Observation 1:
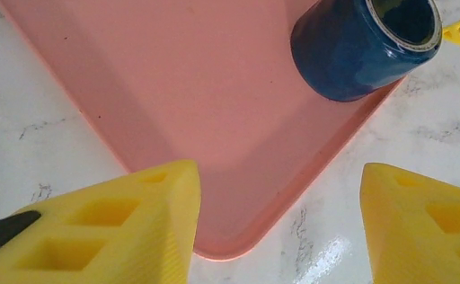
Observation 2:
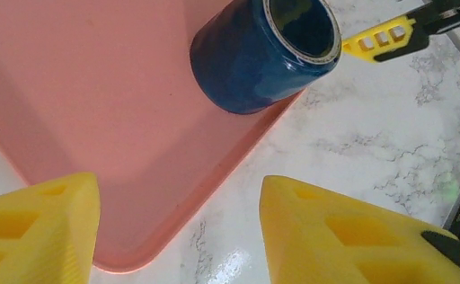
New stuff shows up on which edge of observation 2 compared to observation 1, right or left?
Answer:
right
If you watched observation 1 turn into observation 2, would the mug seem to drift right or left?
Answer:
left
